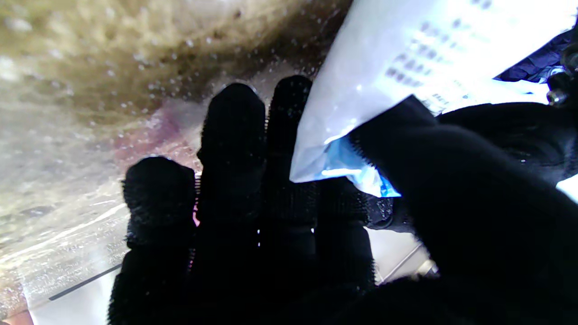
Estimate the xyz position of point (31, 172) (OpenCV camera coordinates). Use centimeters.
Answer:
(-7.0, 0.3, 6.8)

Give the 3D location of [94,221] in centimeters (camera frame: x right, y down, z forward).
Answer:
(-10.5, 3.4, 13.8)

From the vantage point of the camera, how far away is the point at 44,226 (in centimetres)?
10.8

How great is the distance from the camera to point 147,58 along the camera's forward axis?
0.173 feet

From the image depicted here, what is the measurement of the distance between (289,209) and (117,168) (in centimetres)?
6.6

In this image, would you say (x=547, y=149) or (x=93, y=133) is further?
(x=547, y=149)

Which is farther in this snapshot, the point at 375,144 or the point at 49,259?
the point at 49,259

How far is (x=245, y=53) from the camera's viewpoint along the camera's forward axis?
67mm

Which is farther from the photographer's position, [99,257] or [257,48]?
[99,257]

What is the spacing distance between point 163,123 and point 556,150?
0.646ft

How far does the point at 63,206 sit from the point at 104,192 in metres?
0.01

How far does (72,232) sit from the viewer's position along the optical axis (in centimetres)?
13.5

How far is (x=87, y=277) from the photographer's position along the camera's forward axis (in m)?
0.38

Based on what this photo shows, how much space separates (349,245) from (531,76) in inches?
49.55

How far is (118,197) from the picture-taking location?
12.0 cm

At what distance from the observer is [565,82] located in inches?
5.89

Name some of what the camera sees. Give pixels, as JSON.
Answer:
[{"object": "packet", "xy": [383, 81]}]

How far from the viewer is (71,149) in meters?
0.07
